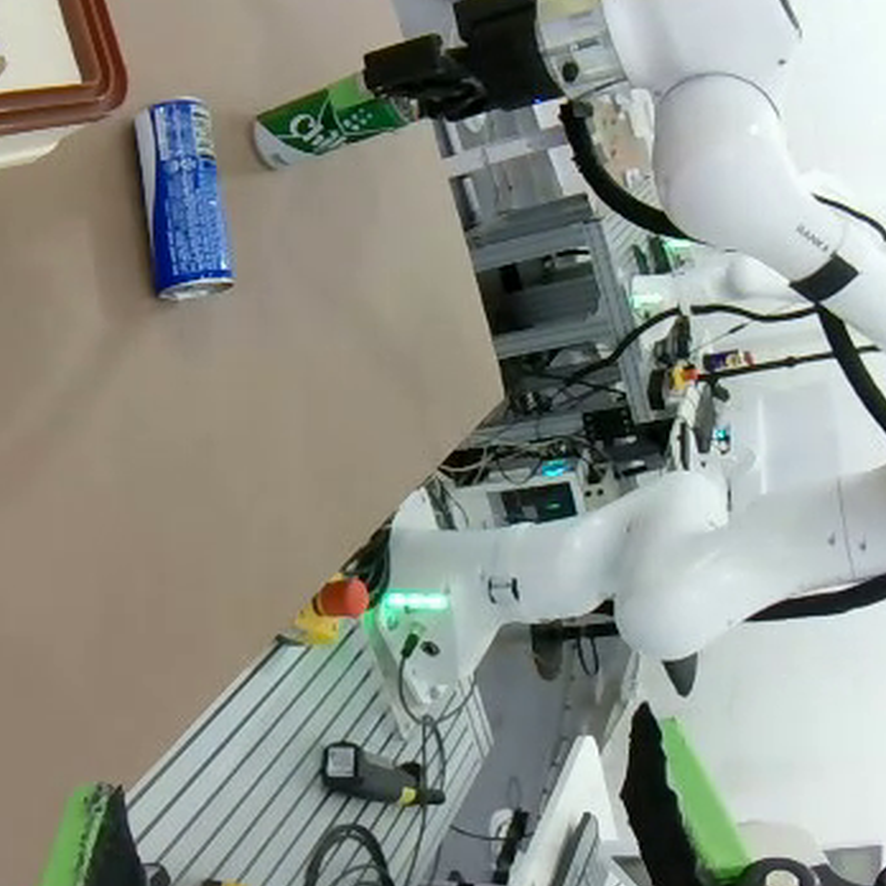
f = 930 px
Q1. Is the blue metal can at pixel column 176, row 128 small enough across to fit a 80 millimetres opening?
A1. Yes.

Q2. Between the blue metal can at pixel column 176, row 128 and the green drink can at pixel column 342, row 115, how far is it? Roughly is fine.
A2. Roughly 158 millimetres in a straight line.

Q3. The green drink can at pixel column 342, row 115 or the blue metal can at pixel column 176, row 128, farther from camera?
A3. The green drink can lies farther out.

